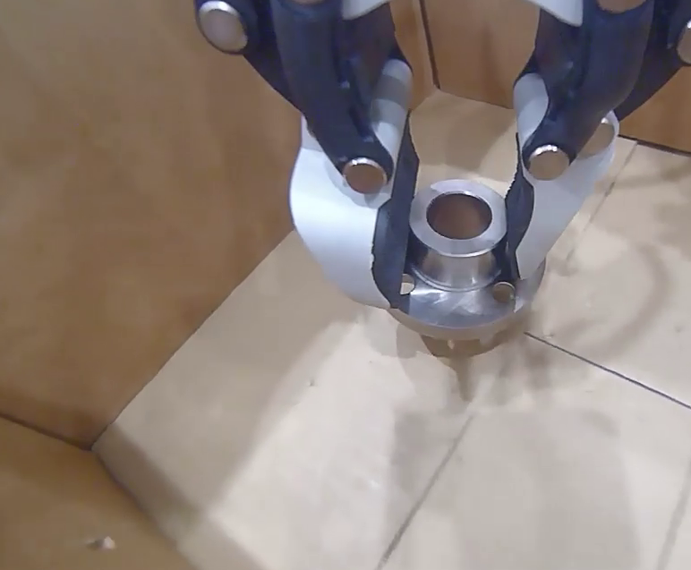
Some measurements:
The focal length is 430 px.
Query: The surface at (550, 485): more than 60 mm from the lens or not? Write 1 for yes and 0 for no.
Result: 1
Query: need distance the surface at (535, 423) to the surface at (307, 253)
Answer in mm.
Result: Approximately 114 mm.
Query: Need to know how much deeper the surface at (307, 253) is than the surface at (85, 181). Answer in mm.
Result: The surface at (307, 253) is farther by 51 mm.
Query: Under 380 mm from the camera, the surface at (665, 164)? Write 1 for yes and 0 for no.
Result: 1
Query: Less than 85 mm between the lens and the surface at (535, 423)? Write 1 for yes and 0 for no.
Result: 0
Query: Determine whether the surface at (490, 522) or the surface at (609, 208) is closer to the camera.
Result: The surface at (490, 522) is closer to the camera.
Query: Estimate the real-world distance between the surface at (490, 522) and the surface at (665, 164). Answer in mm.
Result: Estimated: 158 mm.
